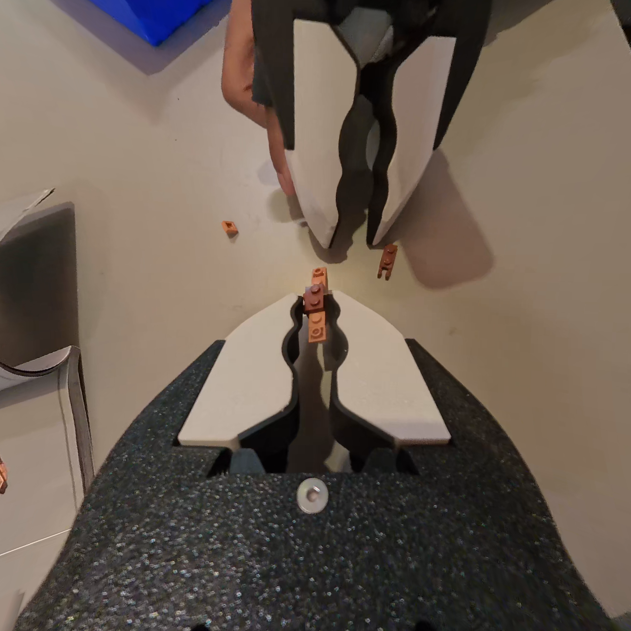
Pixel column 79, row 454 has a depth from the camera of 6.0 inches.
Pixel column 296, row 467 has a depth from the camera of 5.7 inches.
The z-distance from the camera to pixel column 268, row 1 is 3.7 inches.
In this photo, of pixel column 625, row 16 and pixel column 12, row 252, the one closer to the camera is pixel column 12, row 252.
The 3D distance between pixel column 12, row 252 and pixel column 135, row 453 comes to 9.7 inches.
